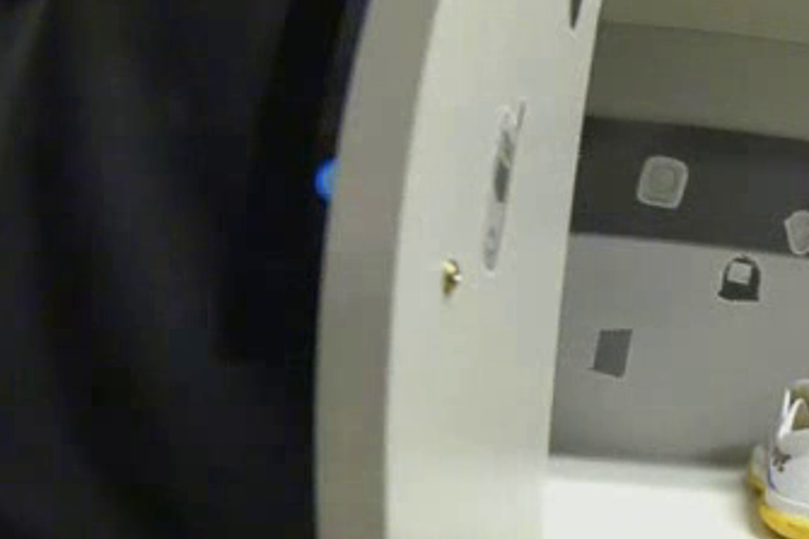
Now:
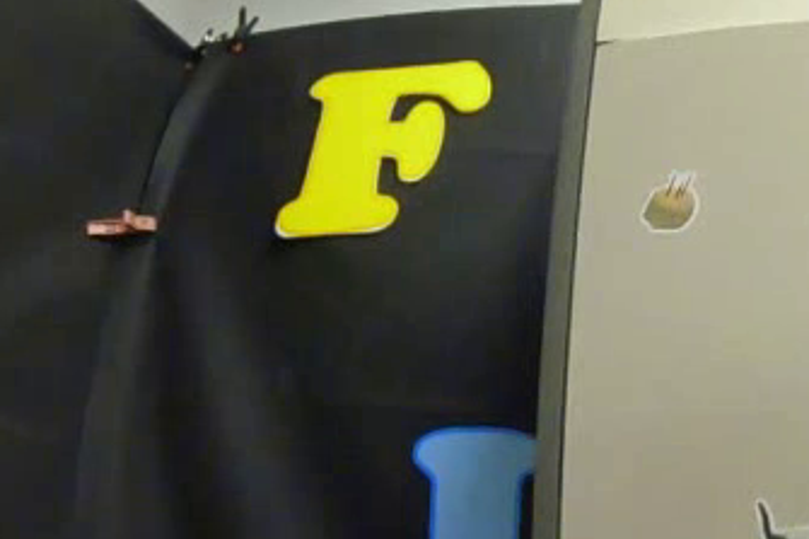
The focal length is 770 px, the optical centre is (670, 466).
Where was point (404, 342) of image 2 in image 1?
[315, 74]
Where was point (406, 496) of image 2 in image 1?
[299, 233]
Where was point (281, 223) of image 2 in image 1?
out of view
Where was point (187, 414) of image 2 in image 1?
[60, 165]
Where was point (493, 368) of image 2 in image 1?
hidden
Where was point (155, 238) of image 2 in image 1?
out of view
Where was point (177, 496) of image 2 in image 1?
[42, 261]
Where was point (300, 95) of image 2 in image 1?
out of view
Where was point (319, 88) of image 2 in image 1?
out of view
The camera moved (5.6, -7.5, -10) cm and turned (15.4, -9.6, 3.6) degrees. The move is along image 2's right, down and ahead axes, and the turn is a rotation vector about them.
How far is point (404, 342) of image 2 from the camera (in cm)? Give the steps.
In image 1: (315, 74)
Lens distortion: too large to triangulate
Depth by eye ≈ 89.4 cm
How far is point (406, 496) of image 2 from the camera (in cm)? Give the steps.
In image 1: (299, 233)
Lens distortion: too large to triangulate
Depth by eye ≈ 87.6 cm
